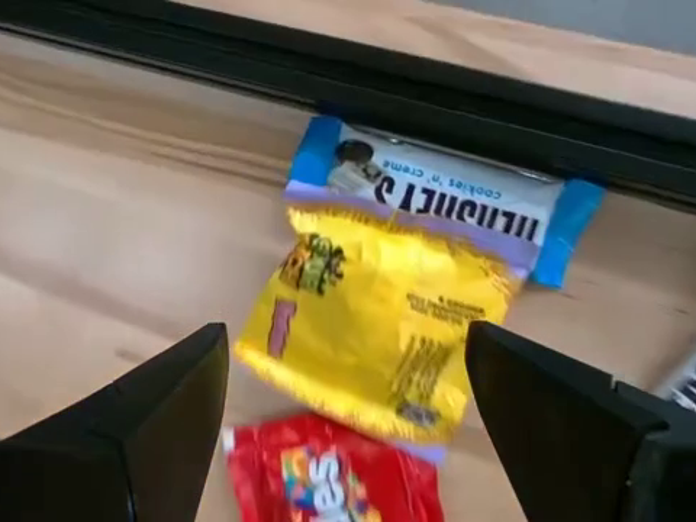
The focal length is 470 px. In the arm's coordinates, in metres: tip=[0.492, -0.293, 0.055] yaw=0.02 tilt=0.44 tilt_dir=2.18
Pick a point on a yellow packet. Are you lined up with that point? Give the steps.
Yellow packet: at (380, 326)
Spot straight below the gripper: (373, 322)
Gap right in the image ~ 0.003 m
Gap up in the image ~ -0.002 m
Image right, in the arm's axes = (cos(yaw), sin(yaw)) = (cos(0.02), sin(0.02)) = (1.000, 0.020)
Image up, in the arm's axes = (-sin(yaw), cos(yaw)) = (-0.020, 1.000)
Move = gap right * image right + gap up * image up = 0.003 * (1.000, 0.020) + (-0.002) * (-0.020, 1.000) = (0.003, -0.002) m
New position = tip + move = (0.492, -0.293) + (0.003, -0.002) = (0.495, -0.295) m
Distance to move = sqrt(0.003**2 + (-0.002)**2) = 0.004 m
Lined up (within 0.02 m)? 0.004 < 0.02, so yes
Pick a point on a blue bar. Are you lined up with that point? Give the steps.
Blue bar: at (438, 192)
Spot straight below the gripper: (373, 322)
Gap right in the image ~ 0.020 m
Gap up in the image ~ 0.040 m
Image right, in the arm's axes = (cos(yaw), sin(yaw)) = (cos(0.02), sin(0.02)) = (1.000, 0.020)
Image up, in the arm's axes = (-sin(yaw), cos(yaw)) = (-0.020, 1.000)
Move = gap right * image right + gap up * image up = 0.020 * (1.000, 0.020) + 0.040 * (-0.020, 1.000) = (0.019, 0.040) m
New position = tip + move = (0.492, -0.293) + (0.019, 0.040) = (0.511, -0.253) m
Distance to move = sqrt(0.019**2 + 0.040**2) = 0.044 m
Lined up (within 0.02 m)? 0.044 >= 0.02, so no
